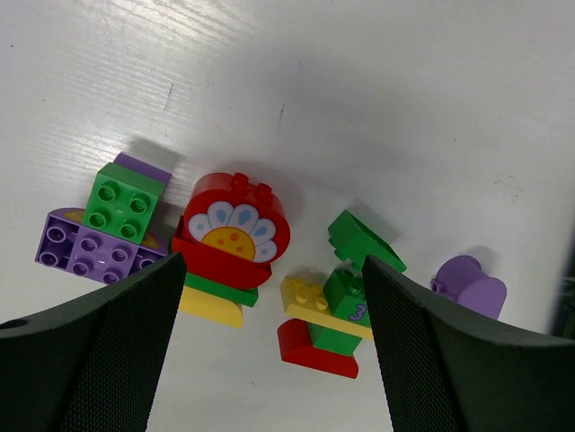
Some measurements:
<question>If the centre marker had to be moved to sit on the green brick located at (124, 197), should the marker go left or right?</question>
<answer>Left</answer>
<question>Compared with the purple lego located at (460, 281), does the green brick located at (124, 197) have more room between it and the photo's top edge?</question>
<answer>No</answer>
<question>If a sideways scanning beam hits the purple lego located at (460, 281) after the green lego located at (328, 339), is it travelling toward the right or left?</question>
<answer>Right</answer>
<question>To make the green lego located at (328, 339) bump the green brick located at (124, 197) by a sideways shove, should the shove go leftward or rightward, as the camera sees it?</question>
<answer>Leftward</answer>
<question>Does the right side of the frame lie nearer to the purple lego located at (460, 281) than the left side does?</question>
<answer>Yes</answer>
